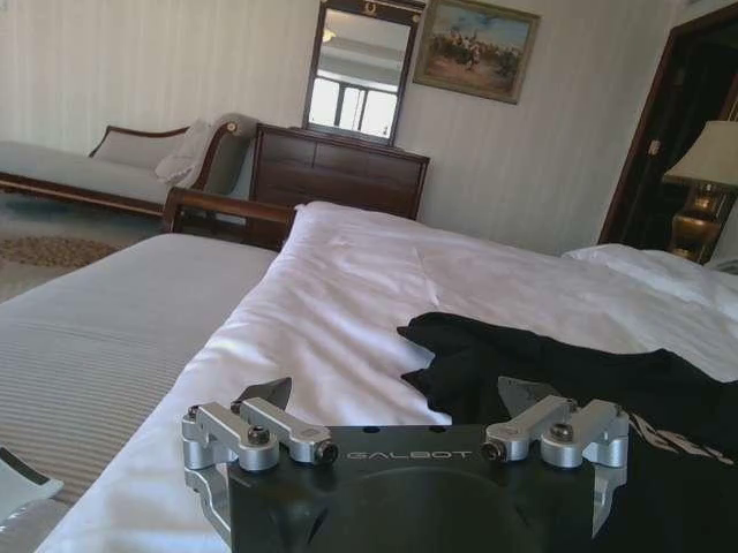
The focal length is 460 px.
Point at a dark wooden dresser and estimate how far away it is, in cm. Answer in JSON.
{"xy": [303, 166], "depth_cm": 301.0}
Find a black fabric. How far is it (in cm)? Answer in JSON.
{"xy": [677, 501], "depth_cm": 36.8}
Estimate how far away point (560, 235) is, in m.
3.665
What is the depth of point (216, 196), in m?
1.630
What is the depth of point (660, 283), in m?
1.389
